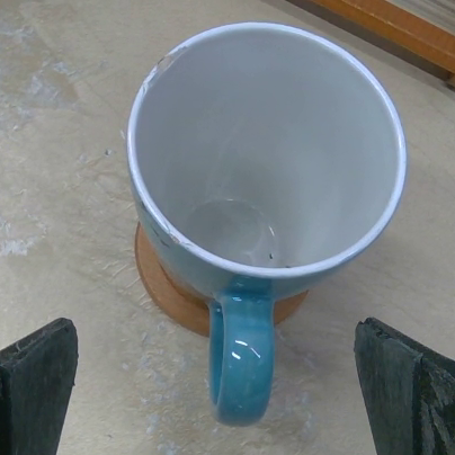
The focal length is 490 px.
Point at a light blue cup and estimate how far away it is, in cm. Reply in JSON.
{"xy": [264, 148], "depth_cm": 19.4}
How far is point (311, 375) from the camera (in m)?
0.234
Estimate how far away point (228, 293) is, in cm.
14.6
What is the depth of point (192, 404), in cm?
22.4
